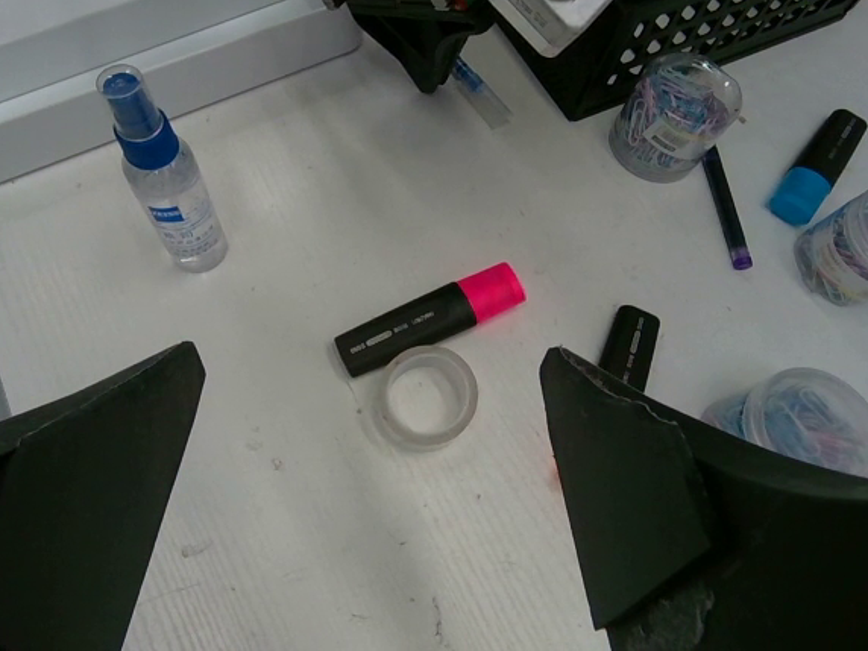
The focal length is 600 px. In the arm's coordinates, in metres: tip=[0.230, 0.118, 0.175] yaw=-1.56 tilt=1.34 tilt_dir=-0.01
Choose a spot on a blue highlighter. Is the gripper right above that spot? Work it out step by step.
Blue highlighter: pixel (811, 179)
Going straight down, the gripper lands at: (351, 472)
Error right in the picture ≈ 0.278 m
Error up in the picture ≈ 0.177 m
Picture right, in the arm's axes = (cos(yaw), sin(yaw)) = (cos(-1.56), sin(-1.56)) = (0.011, -1.000)
Picture up, in the arm's axes = (-sin(yaw), cos(yaw)) = (1.000, 0.011)
Move = error right · picture right + error up · picture up = 0.278 · (0.011, -1.000) + 0.177 · (1.000, 0.011) = (0.180, -0.276) m
New position = tip + move = (0.230, 0.118) + (0.180, -0.276) = (0.410, -0.158) m
Distance to move = √(0.180² + (-0.276)²) = 0.330 m
Lined up (within 0.02 m)? 0.330 ≥ 0.02, so no
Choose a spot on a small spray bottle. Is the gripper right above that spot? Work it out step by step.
Small spray bottle: pixel (160, 166)
Going straight down, the gripper lands at: (351, 472)
Error right in the picture ≈ -0.088 m
Error up in the picture ≈ 0.108 m
Picture right, in the arm's axes = (cos(yaw), sin(yaw)) = (cos(-1.56), sin(-1.56)) = (0.011, -1.000)
Picture up, in the arm's axes = (-sin(yaw), cos(yaw)) = (1.000, 0.011)
Move = error right · picture right + error up · picture up = -0.088 · (0.011, -1.000) + 0.108 · (1.000, 0.011) = (0.107, 0.089) m
New position = tip + move = (0.230, 0.118) + (0.107, 0.089) = (0.337, 0.207) m
Distance to move = √(0.107² + 0.089²) = 0.139 m
Lined up (within 0.02 m)? 0.139 ≥ 0.02, so no
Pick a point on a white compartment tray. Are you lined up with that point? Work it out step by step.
White compartment tray: pixel (58, 28)
Going straight down, the gripper lands at: (351, 472)
Error right in the picture ≈ -0.182 m
Error up in the picture ≈ 0.241 m
Picture right, in the arm's axes = (cos(yaw), sin(yaw)) = (cos(-1.56), sin(-1.56)) = (0.011, -1.000)
Picture up, in the arm's axes = (-sin(yaw), cos(yaw)) = (1.000, 0.011)
Move = error right · picture right + error up · picture up = -0.182 · (0.011, -1.000) + 0.241 · (1.000, 0.011) = (0.239, 0.185) m
New position = tip + move = (0.230, 0.118) + (0.239, 0.185) = (0.469, 0.303) m
Distance to move = √(0.239² + 0.185²) = 0.302 m
Lined up (within 0.02 m)? 0.302 ≥ 0.02, so no
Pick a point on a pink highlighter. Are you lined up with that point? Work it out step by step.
Pink highlighter: pixel (483, 295)
Going straight down, the gripper lands at: (351, 472)
Error right in the picture ≈ 0.067 m
Error up in the picture ≈ 0.091 m
Picture right, in the arm's axes = (cos(yaw), sin(yaw)) = (cos(-1.56), sin(-1.56)) = (0.011, -1.000)
Picture up, in the arm's axes = (-sin(yaw), cos(yaw)) = (1.000, 0.011)
Move = error right · picture right + error up · picture up = 0.067 · (0.011, -1.000) + 0.091 · (1.000, 0.011) = (0.092, -0.066) m
New position = tip + move = (0.230, 0.118) + (0.092, -0.066) = (0.322, 0.052) m
Distance to move = √(0.092² + (-0.066)²) = 0.113 m
Lined up (within 0.02 m)? 0.113 ≥ 0.02, so no
